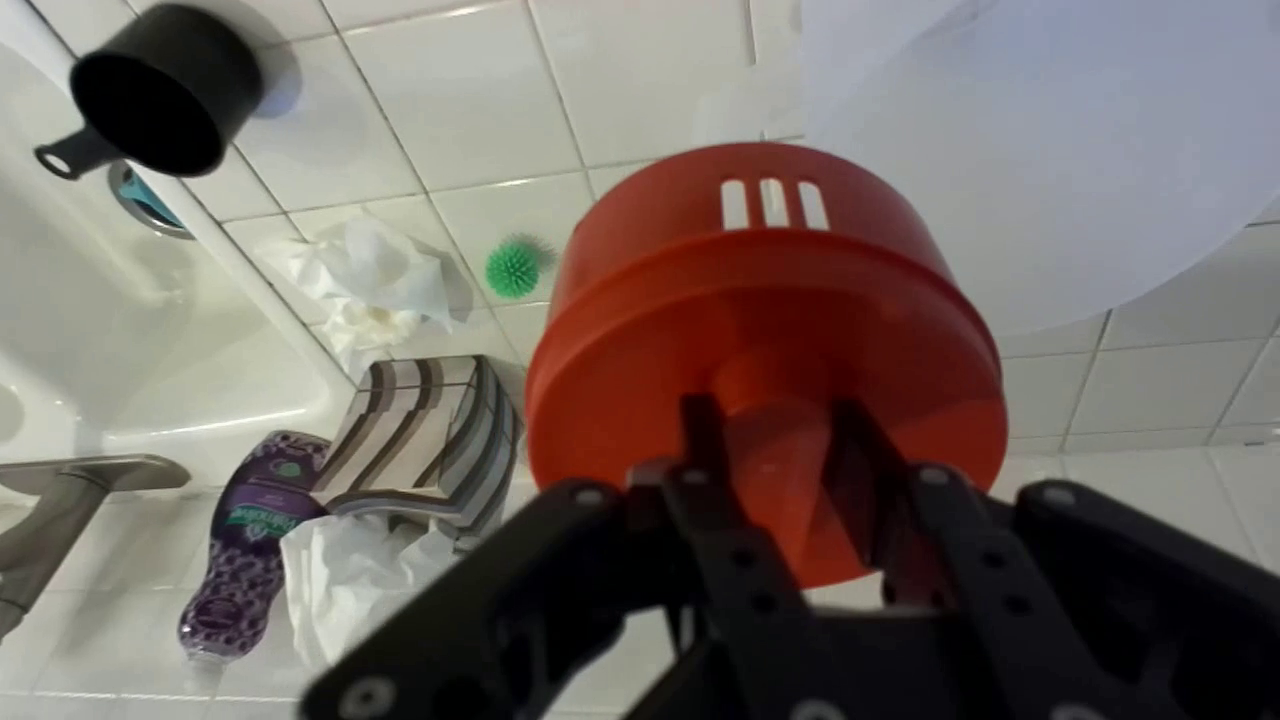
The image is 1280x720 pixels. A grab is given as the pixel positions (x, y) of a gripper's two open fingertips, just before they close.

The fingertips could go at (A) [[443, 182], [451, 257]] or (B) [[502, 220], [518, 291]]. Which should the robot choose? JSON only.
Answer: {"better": "B", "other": "misses"}

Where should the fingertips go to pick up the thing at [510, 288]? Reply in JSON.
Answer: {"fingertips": [[485, 242], [545, 273]]}

